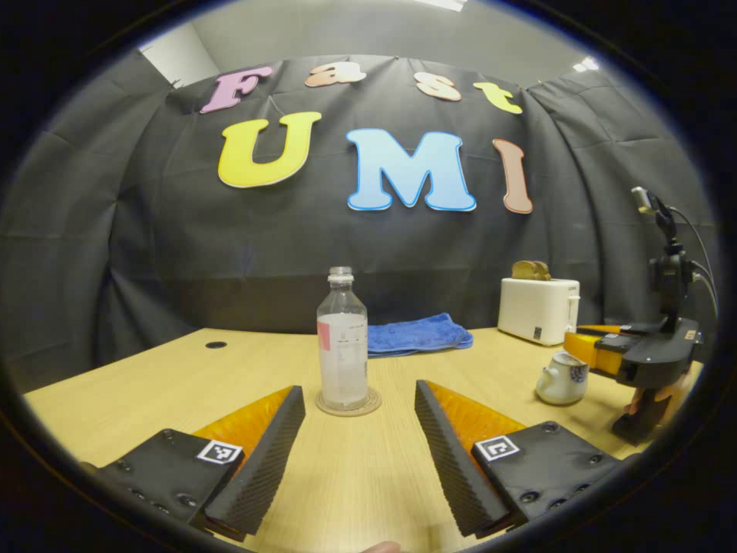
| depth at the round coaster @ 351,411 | 28.9 centimetres |
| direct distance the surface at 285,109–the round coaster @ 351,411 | 99.4 centimetres |
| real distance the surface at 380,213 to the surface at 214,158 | 62.2 centimetres |
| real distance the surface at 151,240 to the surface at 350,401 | 90.4 centimetres |
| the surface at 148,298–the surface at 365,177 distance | 90.8 centimetres |
